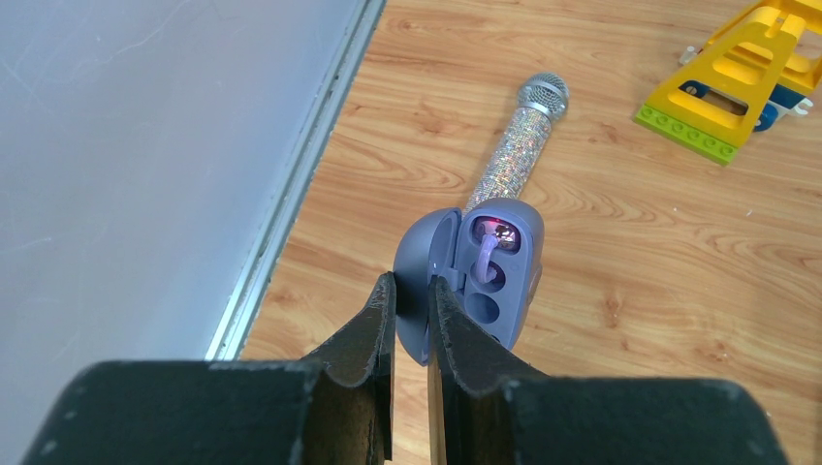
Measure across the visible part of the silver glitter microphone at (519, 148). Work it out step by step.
Physical size ~ 3.8 cm
Opposite edges: (501, 140), (537, 157)
Apparent size = sqrt((537 - 501)**2 + (157 - 140)**2) = 40 px
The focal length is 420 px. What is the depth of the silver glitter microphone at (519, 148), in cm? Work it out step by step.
Depth = focal length * physical size / apparent size = 420 * 3.8 / 40 = 39.9 cm
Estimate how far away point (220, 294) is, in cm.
44.5
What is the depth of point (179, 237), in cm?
38.0
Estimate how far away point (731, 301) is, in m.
0.365
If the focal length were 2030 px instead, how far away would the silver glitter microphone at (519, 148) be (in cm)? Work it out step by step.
Depth = focal length * physical size / apparent size = 2030 * 3.8 / 40 = 192.8 cm
